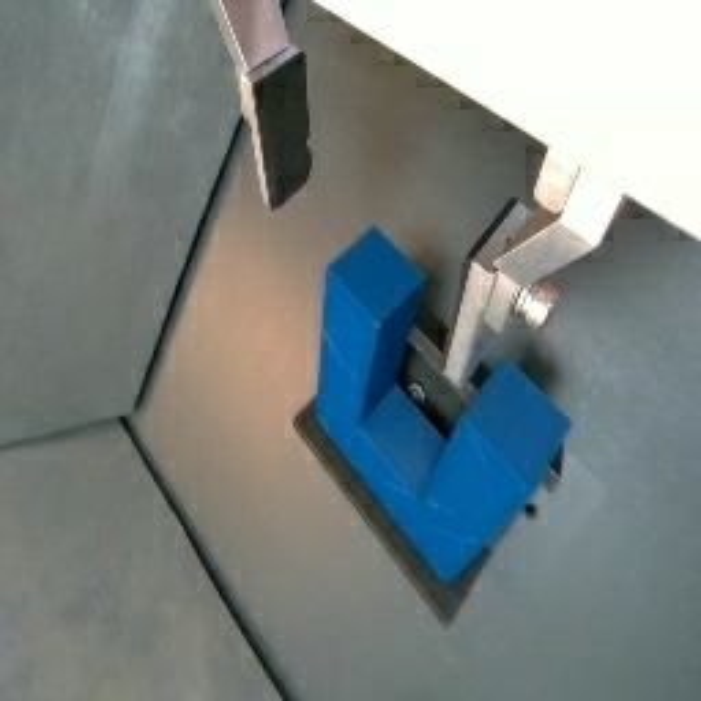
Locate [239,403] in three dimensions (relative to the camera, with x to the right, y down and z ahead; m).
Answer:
(-0.079, 0.031, 0.326)

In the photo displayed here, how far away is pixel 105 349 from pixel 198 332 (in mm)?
83

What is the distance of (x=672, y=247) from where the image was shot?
0.638 ft

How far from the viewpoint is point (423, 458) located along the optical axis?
0.698 ft

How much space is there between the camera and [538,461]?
14.6 centimetres

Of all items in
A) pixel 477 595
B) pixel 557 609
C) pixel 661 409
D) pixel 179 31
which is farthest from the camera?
pixel 179 31

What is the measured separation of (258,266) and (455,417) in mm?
162

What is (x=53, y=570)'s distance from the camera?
0.336 metres

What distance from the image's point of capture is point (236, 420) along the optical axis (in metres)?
0.328

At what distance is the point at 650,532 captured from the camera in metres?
0.203

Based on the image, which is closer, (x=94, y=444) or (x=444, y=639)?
(x=444, y=639)

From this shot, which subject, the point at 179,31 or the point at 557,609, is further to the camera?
the point at 179,31

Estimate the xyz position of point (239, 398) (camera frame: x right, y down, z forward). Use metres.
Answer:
(-0.079, 0.028, 0.326)

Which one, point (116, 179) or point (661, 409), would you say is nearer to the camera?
point (661, 409)

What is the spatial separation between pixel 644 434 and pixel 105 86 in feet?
1.173

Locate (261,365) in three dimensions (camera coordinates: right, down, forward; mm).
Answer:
(-60, 9, 314)

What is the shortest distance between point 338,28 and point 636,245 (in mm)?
198

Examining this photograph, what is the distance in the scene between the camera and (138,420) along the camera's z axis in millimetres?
386

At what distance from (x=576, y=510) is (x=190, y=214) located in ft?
0.965

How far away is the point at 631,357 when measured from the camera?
20.4 centimetres

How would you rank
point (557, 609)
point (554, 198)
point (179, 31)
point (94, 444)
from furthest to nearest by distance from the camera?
point (94, 444)
point (179, 31)
point (557, 609)
point (554, 198)

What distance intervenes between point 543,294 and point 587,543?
0.144 meters

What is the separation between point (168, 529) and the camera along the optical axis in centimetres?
35.2
